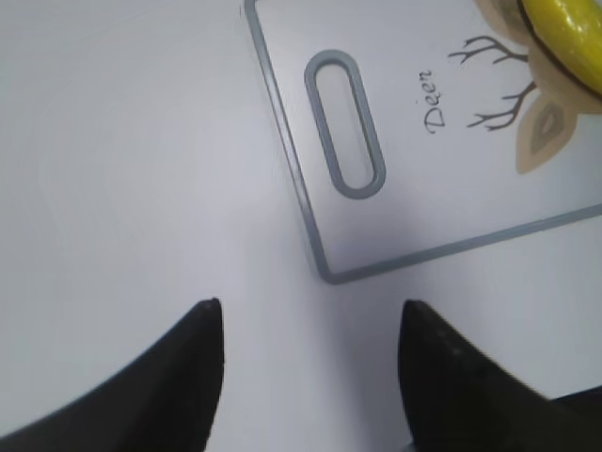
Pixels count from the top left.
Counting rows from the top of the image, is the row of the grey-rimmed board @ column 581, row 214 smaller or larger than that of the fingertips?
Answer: smaller
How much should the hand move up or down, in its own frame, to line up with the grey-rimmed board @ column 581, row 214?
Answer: 1.9 inches down
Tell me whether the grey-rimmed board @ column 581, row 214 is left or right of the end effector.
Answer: right
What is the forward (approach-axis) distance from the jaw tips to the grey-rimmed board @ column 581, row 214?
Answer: 8.5 inches
